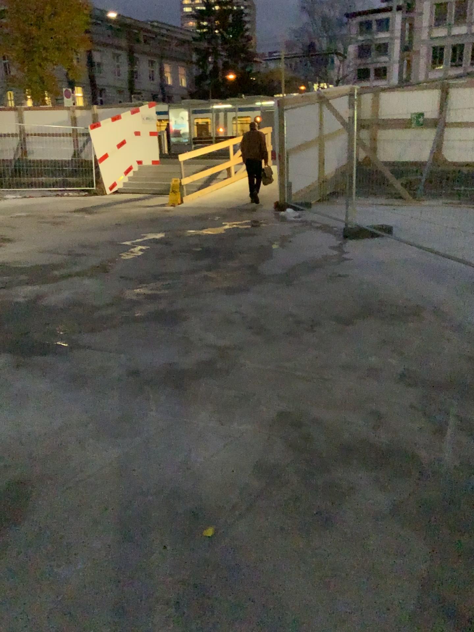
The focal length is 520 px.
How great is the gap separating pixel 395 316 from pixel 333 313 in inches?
19.9

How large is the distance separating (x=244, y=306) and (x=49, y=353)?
1.72 metres

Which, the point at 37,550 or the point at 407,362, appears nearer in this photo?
the point at 37,550

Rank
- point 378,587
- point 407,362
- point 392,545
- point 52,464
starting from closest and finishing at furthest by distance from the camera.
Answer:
point 378,587
point 392,545
point 52,464
point 407,362

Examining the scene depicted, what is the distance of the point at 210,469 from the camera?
2477 millimetres

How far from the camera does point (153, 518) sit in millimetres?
2170

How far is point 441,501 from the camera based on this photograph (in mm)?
2193

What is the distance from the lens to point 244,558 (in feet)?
6.41

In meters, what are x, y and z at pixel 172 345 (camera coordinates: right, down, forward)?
(-0.47, 0.27, 3.91)

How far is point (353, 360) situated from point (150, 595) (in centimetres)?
216

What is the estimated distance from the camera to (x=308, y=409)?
2959 millimetres

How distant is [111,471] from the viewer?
2.48 metres

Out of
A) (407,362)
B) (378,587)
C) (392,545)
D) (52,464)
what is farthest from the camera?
(407,362)

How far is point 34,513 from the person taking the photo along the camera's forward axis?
87.4 inches

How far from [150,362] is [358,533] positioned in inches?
77.8

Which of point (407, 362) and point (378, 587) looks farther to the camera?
point (407, 362)

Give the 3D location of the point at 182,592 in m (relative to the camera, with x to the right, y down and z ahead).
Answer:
(-0.19, 0.99, 1.83)

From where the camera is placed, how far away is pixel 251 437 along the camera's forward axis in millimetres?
2719

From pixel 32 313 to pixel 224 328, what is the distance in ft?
6.12

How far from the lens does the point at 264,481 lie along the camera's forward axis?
2.37 m

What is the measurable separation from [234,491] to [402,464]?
0.80 metres

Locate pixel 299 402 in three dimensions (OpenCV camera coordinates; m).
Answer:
(0.37, 0.54, 3.05)
